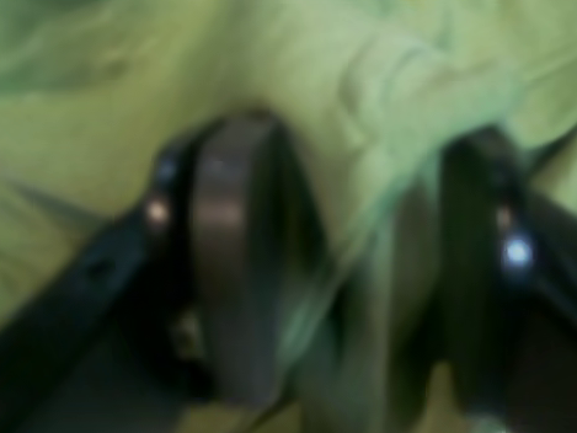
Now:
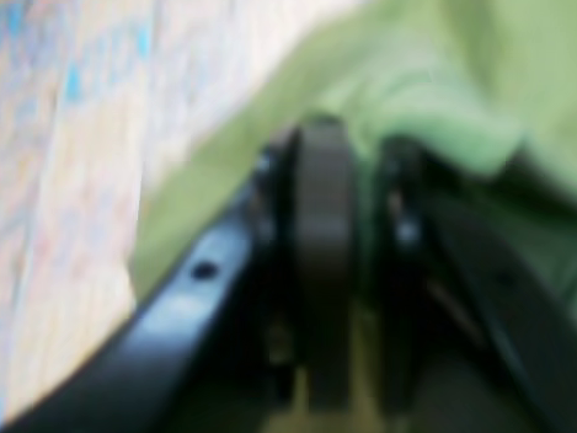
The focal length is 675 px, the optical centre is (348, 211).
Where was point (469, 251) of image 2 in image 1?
on the gripper
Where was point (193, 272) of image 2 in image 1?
on the gripper
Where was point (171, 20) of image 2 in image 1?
out of view
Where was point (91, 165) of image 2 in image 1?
out of view
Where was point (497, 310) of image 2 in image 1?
on the gripper
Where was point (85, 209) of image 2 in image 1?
out of view
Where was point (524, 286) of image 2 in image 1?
on the gripper
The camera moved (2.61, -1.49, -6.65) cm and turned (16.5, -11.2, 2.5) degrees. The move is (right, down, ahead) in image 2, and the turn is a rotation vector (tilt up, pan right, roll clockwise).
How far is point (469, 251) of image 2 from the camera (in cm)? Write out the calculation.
Same point in image 1: it moves with the camera, so can't triangulate
Depth ≈ 8.6 cm
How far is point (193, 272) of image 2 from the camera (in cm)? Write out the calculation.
Same point in image 1: it moves with the camera, so can't triangulate
Depth ≈ 8.3 cm
